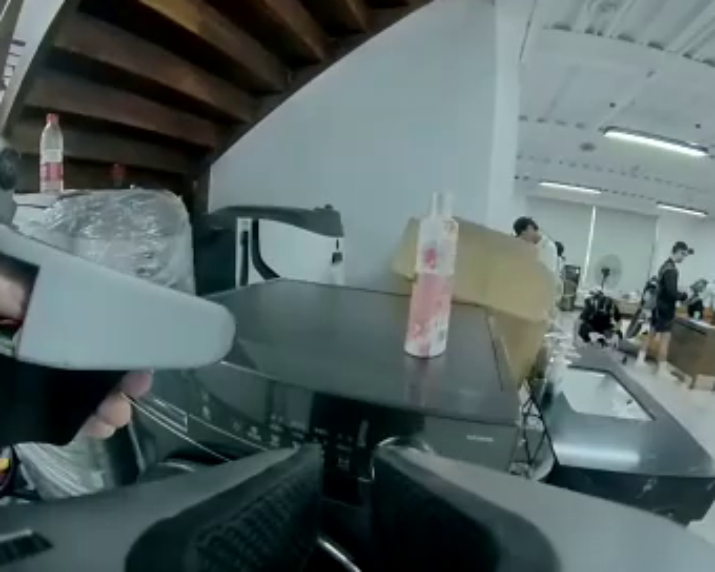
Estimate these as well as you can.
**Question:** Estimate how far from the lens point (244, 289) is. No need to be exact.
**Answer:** 0.7 m.

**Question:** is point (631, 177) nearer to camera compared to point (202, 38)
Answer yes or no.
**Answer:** No.

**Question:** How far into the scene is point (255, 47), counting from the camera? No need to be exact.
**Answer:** 1.3 m.

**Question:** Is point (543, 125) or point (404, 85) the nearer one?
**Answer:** Point (404, 85).

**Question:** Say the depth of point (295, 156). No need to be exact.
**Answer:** 1.7 m.

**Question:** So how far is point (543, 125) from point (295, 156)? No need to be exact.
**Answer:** 3.5 m.

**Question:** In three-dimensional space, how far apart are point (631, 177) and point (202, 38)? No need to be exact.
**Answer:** 5.0 m.

